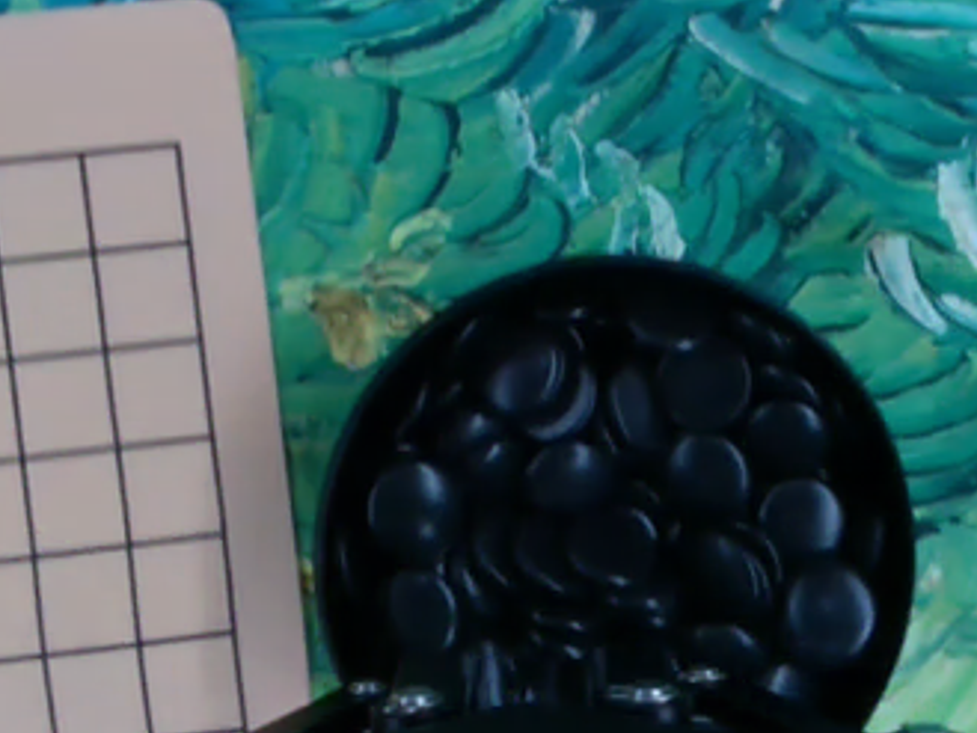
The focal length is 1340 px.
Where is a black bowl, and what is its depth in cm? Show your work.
Position in the image: (619, 479)
Edges: (338, 454), (906, 507)
Apparent size = √((906 − 338)² + (507 − 454)²) = 570 px
True size ≈ 12.5 cm
Depth = focal length × true size ÷ apparent size = 1340 × 12.5 ÷ 570 = 29.4 cm
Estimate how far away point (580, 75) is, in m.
0.332
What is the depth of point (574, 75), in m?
0.332
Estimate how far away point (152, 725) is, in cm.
32.9
